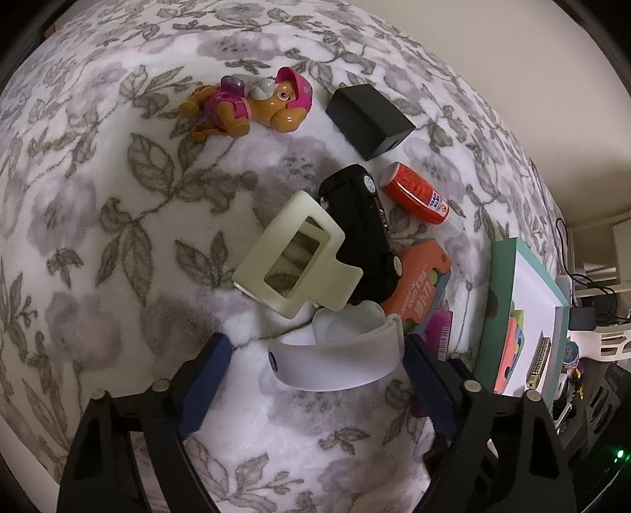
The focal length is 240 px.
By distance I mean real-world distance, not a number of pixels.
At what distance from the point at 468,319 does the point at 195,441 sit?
0.219m

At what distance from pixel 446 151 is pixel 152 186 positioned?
0.807 ft

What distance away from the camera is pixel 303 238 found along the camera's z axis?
0.443ft

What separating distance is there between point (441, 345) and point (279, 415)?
0.113m

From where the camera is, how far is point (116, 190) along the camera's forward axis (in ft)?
0.336

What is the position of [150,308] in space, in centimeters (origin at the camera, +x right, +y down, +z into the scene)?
(-8.6, 2.0, 10.5)

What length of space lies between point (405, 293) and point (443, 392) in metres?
0.065

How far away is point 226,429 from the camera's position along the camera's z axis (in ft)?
0.356

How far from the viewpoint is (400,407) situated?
145 mm

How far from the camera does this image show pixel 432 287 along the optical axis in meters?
0.137

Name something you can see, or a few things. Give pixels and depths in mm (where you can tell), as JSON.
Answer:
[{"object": "white curved band", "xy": [343, 355]}, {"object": "black toy car", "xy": [363, 233], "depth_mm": 119}]

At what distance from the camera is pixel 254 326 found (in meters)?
0.122

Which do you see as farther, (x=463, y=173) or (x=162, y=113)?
(x=463, y=173)

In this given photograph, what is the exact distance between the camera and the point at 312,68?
154mm

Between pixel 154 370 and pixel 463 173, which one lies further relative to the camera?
pixel 463 173

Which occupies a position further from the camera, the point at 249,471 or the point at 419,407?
the point at 419,407

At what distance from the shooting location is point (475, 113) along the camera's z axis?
0.236m

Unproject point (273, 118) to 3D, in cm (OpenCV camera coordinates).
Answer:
(-2.3, -8.7, 11.8)
